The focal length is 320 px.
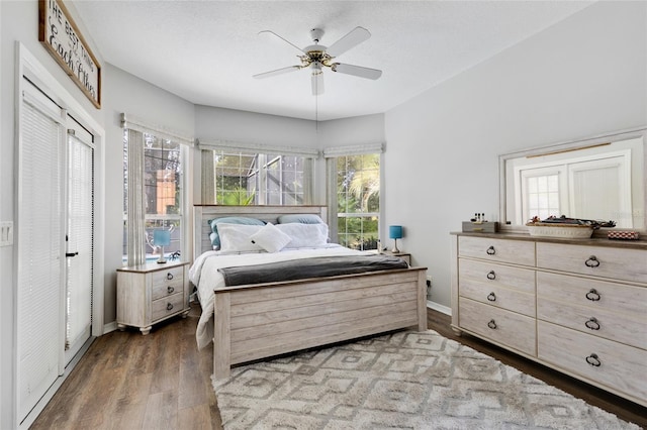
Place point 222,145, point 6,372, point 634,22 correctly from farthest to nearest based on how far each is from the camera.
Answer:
point 222,145
point 634,22
point 6,372

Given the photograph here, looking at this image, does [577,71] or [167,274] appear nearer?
[577,71]

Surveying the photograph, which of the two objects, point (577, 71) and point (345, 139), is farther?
point (345, 139)

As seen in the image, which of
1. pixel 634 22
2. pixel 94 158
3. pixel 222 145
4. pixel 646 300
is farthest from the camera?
pixel 222 145

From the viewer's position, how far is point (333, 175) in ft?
16.6

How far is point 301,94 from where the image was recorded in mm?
4047

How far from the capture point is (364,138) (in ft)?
16.0

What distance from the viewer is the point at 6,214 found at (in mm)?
1487

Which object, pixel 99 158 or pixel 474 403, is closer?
pixel 474 403

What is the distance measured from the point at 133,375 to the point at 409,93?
4036mm

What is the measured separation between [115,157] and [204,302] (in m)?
1.89

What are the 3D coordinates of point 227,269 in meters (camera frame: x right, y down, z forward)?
(-0.76, 0.43, 2.58)

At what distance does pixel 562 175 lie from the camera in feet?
8.46

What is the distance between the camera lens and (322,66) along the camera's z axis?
118 inches

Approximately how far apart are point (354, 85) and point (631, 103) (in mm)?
2465

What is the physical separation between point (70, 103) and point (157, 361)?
2.00 m

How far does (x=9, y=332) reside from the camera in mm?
1514

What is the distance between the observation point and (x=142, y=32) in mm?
2670

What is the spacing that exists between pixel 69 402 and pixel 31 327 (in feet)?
1.76

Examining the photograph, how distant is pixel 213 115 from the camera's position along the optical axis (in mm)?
4488

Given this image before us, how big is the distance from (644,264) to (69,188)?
381 centimetres

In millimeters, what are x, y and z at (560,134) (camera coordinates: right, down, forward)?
(1907, -646, 2596)

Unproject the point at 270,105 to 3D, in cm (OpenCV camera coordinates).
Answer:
(-73, -151, 444)
